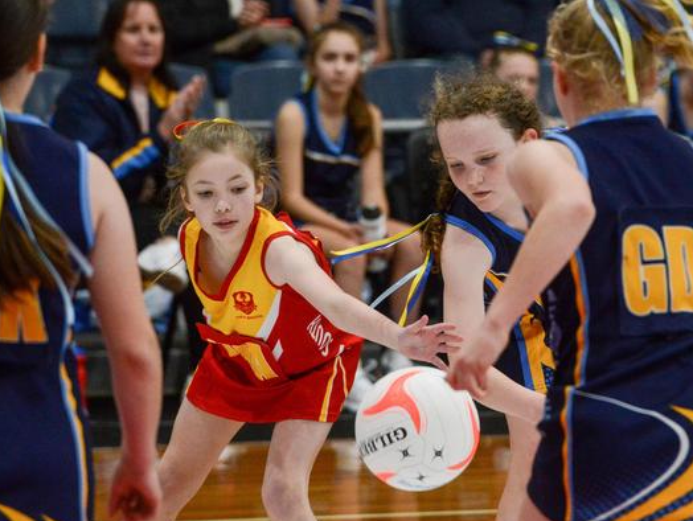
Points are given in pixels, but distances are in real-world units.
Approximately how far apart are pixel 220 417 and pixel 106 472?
4.51m

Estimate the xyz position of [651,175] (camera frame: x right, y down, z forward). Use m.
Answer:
(0.57, -0.16, 5.38)

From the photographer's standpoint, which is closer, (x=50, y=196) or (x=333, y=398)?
(x=50, y=196)

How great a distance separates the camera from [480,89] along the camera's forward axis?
7.45 metres

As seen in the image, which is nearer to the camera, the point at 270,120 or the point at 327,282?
the point at 327,282

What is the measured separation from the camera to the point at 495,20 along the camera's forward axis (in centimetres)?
1781

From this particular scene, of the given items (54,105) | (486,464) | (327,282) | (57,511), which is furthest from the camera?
(54,105)

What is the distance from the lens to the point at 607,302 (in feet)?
17.4

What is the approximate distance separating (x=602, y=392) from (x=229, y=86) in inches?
486

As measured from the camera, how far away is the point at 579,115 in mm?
5531

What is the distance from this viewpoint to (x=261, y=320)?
7.71 metres

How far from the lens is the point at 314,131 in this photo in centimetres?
1532

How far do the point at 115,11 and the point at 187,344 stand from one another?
2.12 metres

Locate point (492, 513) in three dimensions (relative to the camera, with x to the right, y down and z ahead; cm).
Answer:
(56, 97, 1102)

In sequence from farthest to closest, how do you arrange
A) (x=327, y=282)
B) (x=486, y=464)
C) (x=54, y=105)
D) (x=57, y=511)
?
(x=54, y=105)
(x=486, y=464)
(x=327, y=282)
(x=57, y=511)

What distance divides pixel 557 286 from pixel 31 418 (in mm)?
1139

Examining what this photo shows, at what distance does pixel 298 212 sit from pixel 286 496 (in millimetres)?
7517

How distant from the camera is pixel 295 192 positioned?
1506 centimetres

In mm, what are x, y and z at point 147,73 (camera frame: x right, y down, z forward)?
(-1033, -971, 14940)

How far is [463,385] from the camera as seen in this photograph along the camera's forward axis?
5228 mm

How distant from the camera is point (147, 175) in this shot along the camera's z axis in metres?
14.7

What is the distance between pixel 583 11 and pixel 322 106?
9970 mm

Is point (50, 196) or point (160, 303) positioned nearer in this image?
point (50, 196)
